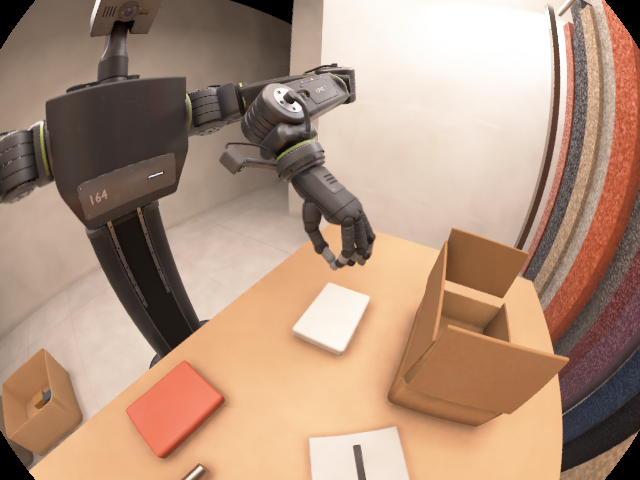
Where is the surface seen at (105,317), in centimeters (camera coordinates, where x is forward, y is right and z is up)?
(101.8, -154.5, -55.8)

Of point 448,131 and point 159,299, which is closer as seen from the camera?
point 159,299

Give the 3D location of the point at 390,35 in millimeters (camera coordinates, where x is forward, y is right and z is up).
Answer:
(868, 407, 1182)

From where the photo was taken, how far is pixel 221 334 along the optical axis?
29.2 centimetres

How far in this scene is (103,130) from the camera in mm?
198

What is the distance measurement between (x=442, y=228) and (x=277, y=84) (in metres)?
1.316

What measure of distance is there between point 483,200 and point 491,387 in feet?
4.169

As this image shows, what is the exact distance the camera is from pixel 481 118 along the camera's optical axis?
86.0 cm

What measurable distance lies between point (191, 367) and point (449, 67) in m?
1.515

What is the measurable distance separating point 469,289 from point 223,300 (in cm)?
138.8

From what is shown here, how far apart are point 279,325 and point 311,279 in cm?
12.1

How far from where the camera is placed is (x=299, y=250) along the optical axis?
0.500 m

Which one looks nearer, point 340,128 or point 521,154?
point 521,154

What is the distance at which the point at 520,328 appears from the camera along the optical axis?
284 mm

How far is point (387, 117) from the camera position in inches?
44.75

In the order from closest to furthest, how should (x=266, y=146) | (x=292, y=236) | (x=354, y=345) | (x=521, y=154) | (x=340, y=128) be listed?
(x=266, y=146)
(x=354, y=345)
(x=521, y=154)
(x=340, y=128)
(x=292, y=236)

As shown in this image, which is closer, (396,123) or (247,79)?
(396,123)

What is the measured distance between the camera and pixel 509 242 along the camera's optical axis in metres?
1.035

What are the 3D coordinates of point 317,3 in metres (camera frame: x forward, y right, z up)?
(1.269, -0.024, 2.232)

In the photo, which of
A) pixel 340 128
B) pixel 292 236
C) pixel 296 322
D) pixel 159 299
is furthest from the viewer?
pixel 292 236

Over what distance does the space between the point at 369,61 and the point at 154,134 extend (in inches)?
50.31

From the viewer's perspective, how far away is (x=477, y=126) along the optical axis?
0.893m

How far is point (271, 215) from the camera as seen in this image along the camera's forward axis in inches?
99.36
